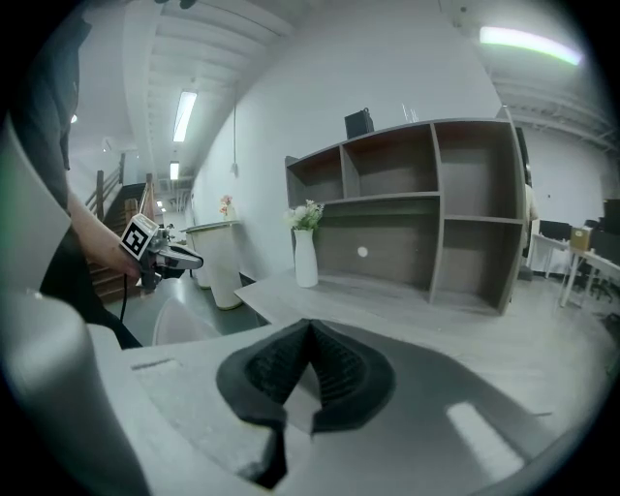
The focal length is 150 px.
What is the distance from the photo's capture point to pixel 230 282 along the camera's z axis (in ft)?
3.881

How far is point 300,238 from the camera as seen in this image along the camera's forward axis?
57.5 cm

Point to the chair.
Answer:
(179, 325)

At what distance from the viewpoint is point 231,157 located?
56.92 inches

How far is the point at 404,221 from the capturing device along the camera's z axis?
0.520m

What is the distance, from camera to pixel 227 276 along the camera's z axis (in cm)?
116.3

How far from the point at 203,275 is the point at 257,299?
1557mm

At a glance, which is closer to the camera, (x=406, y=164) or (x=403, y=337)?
(x=403, y=337)

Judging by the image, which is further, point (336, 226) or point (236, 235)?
point (236, 235)

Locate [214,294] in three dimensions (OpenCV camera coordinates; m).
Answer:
(-0.882, 0.433, 1.169)

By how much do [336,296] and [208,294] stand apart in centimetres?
159.9

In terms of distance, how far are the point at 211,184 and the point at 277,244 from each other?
191.1 centimetres

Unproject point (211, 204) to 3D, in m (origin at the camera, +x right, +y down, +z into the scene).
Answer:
(-1.664, -0.709, 2.136)

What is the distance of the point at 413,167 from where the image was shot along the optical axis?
0.443m

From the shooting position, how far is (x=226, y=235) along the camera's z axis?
1143 millimetres

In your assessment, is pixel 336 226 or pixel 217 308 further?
pixel 217 308

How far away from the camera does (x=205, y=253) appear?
3.493 feet

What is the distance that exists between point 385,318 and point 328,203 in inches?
17.40
